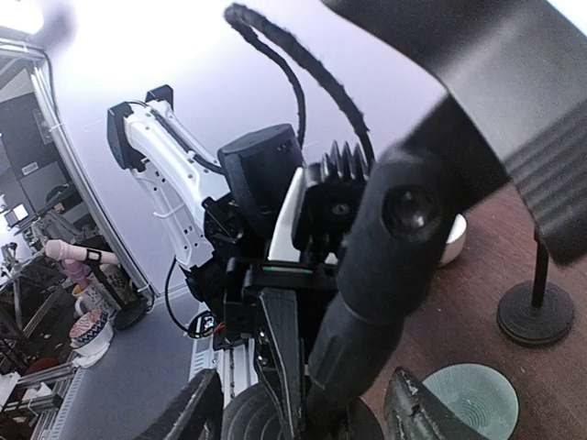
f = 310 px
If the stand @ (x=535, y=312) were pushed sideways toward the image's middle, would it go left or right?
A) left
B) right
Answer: A
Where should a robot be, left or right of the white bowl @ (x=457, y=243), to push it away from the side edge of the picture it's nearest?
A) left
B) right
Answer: B
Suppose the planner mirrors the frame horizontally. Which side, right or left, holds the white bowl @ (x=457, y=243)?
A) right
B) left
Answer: B
